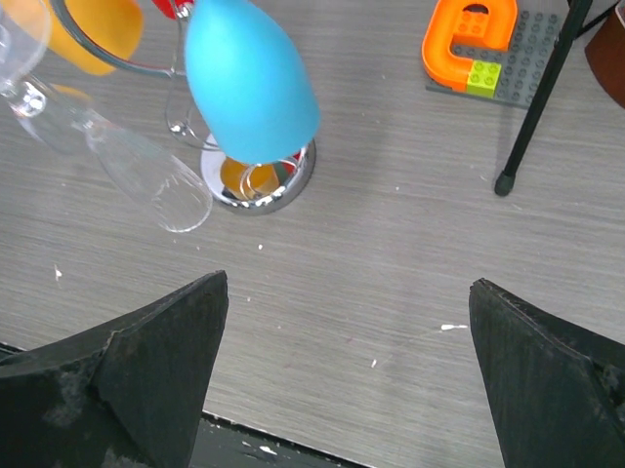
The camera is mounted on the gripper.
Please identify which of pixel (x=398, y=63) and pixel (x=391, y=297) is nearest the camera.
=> Pixel (x=391, y=297).
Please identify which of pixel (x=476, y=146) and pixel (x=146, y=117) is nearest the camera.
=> Pixel (x=476, y=146).
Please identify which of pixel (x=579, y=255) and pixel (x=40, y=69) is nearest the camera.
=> Pixel (x=579, y=255).
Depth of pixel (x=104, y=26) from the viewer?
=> Approximately 14.2 inches.
